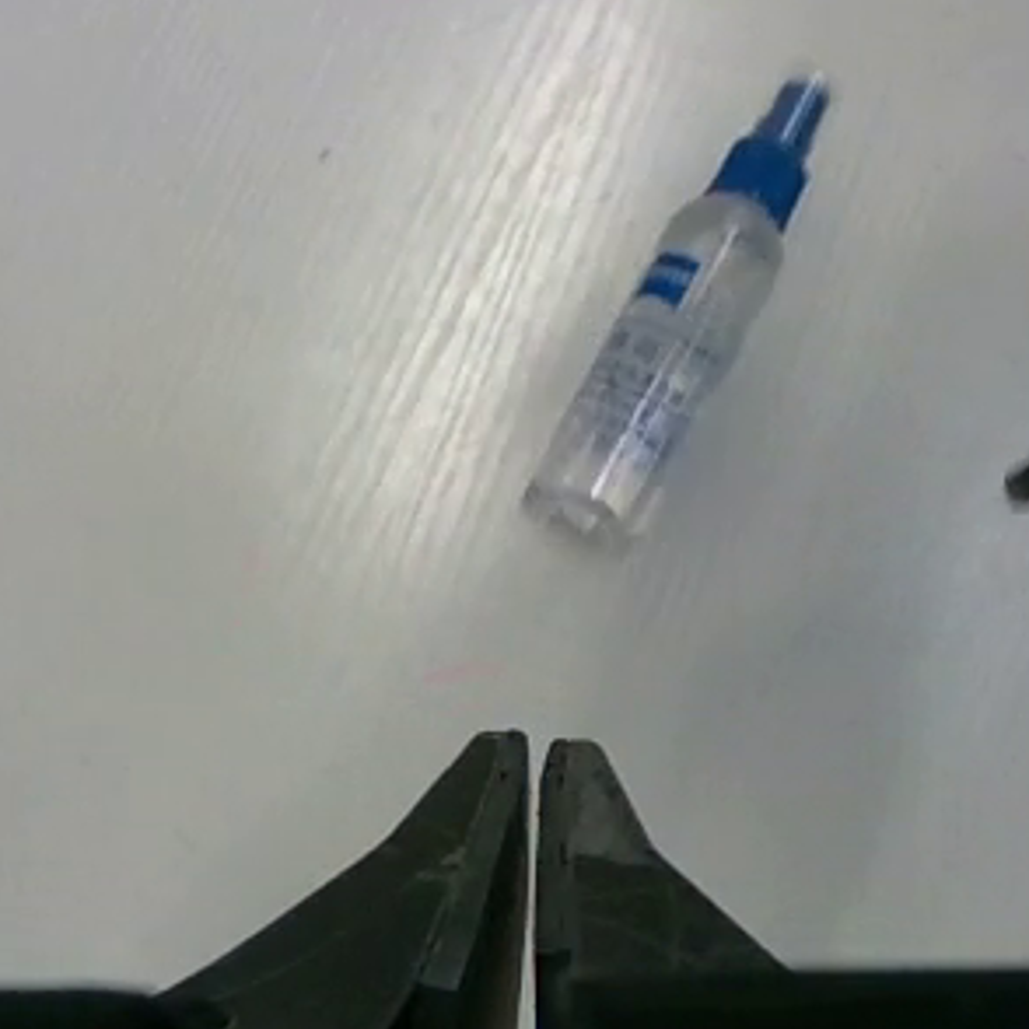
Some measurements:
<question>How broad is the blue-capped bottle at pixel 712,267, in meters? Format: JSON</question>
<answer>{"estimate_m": 0.029}</answer>
